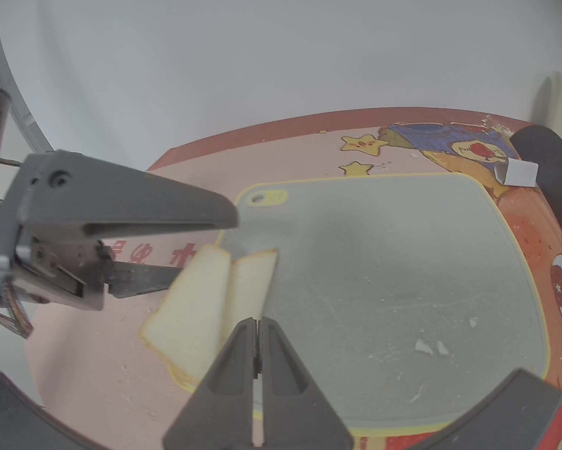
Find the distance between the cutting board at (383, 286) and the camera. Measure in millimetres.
~106 mm
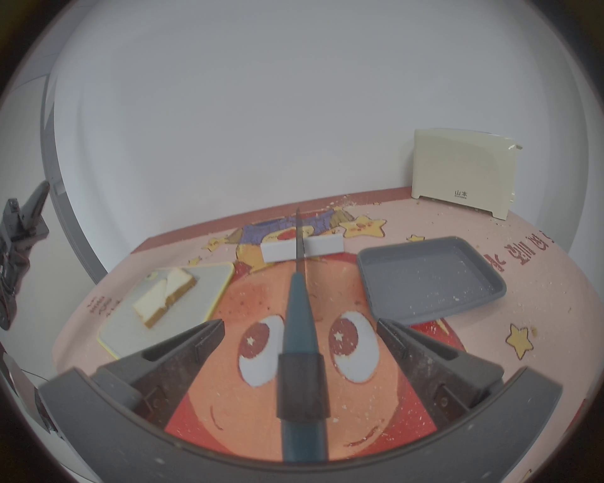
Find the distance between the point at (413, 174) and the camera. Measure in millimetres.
~349 mm
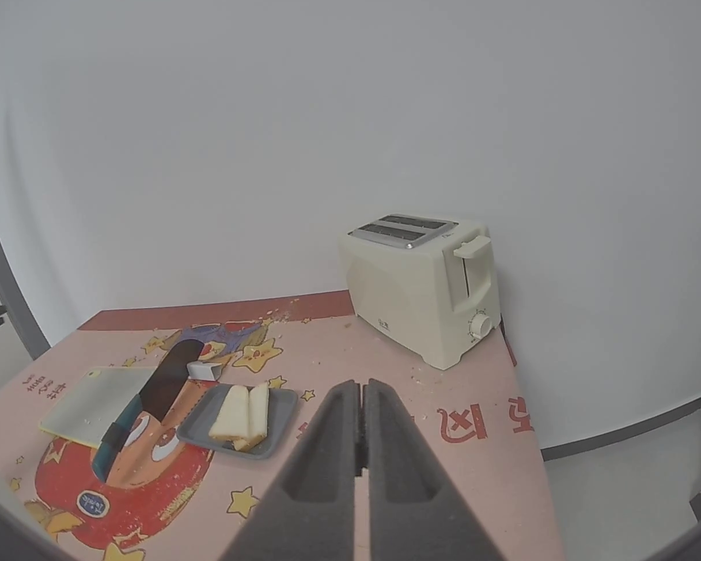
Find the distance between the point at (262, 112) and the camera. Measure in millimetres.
~510 mm
